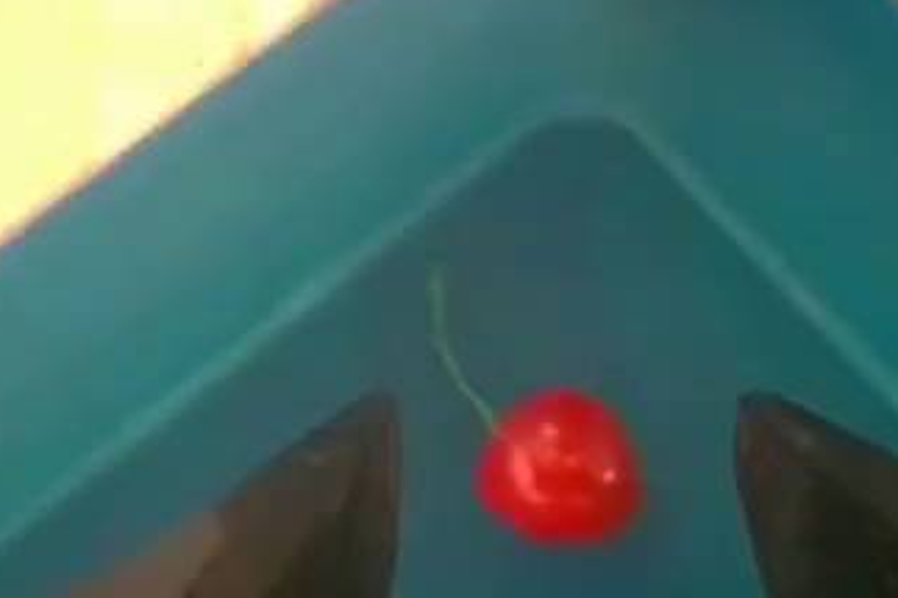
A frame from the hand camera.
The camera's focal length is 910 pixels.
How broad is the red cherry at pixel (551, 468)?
~2.9 centimetres.
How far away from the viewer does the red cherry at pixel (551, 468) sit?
~16.0 centimetres.
